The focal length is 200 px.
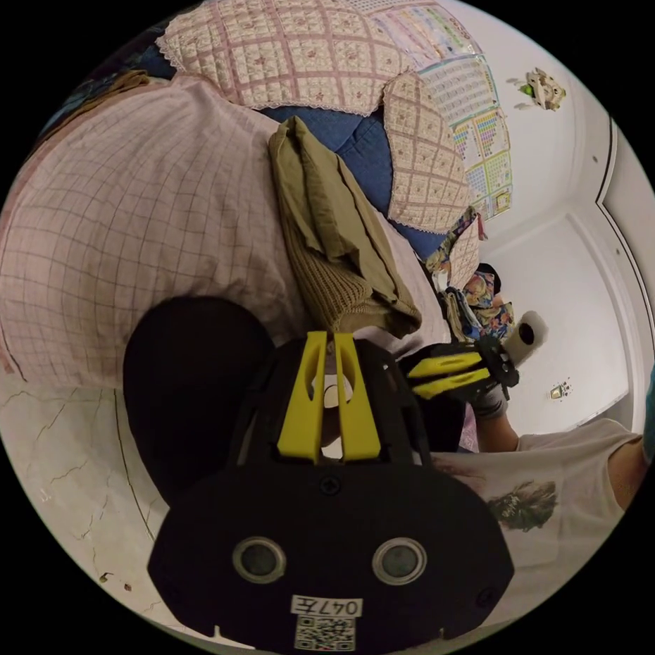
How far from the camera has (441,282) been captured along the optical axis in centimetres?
163.1

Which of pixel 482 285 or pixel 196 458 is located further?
pixel 482 285

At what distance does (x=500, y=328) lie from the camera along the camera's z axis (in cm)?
206.3

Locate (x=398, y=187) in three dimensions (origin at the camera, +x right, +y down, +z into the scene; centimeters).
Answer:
(36.3, -72.7, 84.0)

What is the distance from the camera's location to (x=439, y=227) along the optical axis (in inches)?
47.99

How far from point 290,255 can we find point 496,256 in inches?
141.95

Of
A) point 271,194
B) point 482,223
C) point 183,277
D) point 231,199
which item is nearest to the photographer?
point 183,277

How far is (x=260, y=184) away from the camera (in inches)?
10.40

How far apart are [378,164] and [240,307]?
96.1 centimetres

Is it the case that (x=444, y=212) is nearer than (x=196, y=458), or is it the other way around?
(x=196, y=458)

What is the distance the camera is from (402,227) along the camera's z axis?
1.107 m

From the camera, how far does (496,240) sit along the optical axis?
2216 millimetres

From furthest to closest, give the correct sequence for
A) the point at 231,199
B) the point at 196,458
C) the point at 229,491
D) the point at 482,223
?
1. the point at 482,223
2. the point at 231,199
3. the point at 196,458
4. the point at 229,491

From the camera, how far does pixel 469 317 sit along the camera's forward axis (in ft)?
4.005

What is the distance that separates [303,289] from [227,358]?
124 millimetres

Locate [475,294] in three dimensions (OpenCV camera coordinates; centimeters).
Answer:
(202.2, -46.7, 225.1)

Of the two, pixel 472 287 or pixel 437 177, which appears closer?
pixel 437 177

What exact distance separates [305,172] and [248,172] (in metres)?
0.094

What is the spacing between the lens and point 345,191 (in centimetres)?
36.3

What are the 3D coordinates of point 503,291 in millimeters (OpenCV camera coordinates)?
(2733, -591, 2306)

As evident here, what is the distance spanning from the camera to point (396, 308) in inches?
15.11

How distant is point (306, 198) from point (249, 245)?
121mm

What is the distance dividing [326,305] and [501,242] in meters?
3.637
